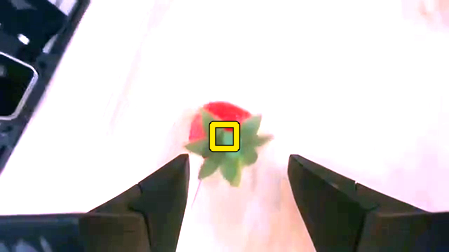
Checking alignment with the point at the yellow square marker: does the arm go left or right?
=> left
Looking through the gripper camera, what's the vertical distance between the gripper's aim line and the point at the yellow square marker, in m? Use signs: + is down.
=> -0.008
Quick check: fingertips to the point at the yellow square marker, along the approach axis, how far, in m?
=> 0.014
